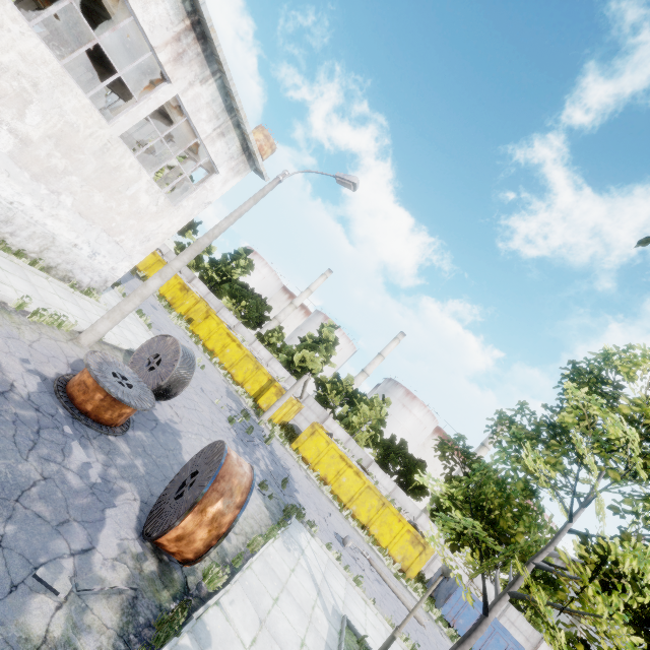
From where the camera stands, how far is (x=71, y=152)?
10.6 m

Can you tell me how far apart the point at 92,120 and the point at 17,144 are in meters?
2.22

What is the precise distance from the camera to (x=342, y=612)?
10281 mm

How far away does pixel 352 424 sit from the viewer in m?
35.0

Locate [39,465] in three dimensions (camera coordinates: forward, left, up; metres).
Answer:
(5.47, 4.81, -2.37)

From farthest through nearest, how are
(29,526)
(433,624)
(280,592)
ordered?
(433,624) > (280,592) > (29,526)

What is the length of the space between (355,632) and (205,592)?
627 centimetres

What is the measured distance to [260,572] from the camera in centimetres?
833

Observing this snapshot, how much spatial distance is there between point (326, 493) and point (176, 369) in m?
15.9

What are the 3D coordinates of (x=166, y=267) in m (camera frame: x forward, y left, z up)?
(10.87, 5.31, 1.92)

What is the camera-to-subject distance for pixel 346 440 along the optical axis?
1235 inches

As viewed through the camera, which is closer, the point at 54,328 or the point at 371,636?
the point at 54,328

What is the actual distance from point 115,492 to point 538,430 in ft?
32.1

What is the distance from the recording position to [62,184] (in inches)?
433

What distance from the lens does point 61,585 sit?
4234mm

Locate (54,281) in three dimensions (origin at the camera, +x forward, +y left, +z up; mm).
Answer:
(12250, 10202, 1627)

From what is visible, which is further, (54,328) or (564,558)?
(54,328)

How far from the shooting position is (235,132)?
1430 cm

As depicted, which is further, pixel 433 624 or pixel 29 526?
pixel 433 624

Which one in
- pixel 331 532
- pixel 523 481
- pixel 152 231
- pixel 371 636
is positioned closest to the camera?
pixel 523 481

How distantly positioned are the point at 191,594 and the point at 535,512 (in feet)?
29.3

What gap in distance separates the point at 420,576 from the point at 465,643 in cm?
2155

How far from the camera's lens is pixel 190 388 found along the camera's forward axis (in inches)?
626
